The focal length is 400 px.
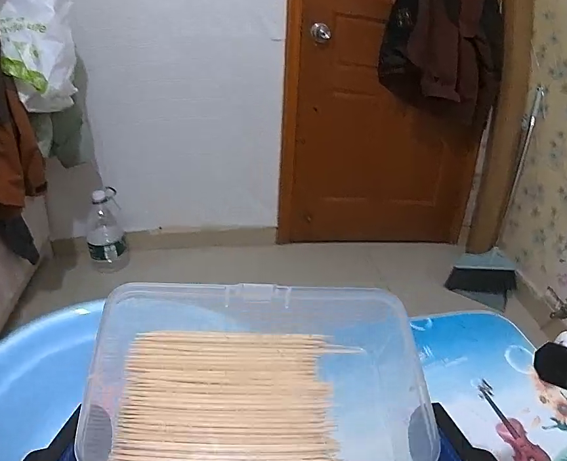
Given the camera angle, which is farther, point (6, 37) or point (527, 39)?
point (527, 39)

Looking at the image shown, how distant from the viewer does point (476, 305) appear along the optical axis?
1451 millimetres

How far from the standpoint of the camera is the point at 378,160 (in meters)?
1.653

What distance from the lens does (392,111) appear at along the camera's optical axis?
1.562 m

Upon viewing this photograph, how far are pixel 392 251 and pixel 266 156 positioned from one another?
695 millimetres

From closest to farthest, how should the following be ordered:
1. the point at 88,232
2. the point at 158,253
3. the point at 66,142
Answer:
the point at 66,142 < the point at 88,232 < the point at 158,253

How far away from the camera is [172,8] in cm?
126.5

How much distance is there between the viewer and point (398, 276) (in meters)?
1.595

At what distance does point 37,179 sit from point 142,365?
3.683ft

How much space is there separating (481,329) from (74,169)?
4.995 ft

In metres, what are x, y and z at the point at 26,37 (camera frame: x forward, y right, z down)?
(0.808, -0.641, -0.535)

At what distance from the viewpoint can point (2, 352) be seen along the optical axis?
0.255 meters

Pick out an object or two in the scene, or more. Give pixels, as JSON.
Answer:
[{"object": "clear plastic toothpick box", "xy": [256, 394]}]

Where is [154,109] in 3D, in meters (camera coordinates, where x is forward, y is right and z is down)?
(1.430, -0.474, -0.468)

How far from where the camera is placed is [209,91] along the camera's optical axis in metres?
1.436

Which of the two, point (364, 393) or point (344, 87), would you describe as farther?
point (344, 87)

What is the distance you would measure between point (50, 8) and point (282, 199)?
1145mm

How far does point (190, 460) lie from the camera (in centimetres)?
8.3
